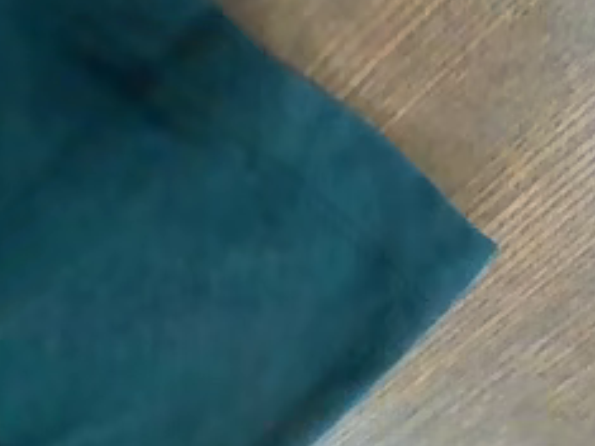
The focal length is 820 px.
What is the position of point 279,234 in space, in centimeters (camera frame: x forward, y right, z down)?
(20.6, -0.4, 0.2)

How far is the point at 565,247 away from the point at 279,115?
0.076m

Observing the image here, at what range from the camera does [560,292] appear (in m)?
0.200

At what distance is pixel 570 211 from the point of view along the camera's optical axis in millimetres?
191

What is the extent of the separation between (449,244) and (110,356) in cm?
9.7

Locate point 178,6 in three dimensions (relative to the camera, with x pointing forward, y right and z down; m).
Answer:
(0.187, -0.027, -0.049)

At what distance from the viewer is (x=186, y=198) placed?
0.677 ft

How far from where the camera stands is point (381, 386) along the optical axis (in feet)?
0.724

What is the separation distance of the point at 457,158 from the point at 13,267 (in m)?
0.119

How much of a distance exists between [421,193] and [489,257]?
0.077ft

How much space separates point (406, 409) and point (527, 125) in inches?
3.34

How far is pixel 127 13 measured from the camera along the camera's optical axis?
0.189m

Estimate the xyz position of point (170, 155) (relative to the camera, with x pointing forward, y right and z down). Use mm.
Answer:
(202, -30, -17)

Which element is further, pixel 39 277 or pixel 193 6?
pixel 39 277

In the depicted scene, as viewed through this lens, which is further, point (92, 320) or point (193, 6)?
point (92, 320)

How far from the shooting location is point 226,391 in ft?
0.752

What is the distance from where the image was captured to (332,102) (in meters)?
0.190

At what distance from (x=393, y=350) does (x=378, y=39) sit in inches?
3.22

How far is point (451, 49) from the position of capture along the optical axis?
17.9 cm

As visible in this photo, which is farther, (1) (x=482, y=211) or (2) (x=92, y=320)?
(2) (x=92, y=320)

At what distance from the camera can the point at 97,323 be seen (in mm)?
227
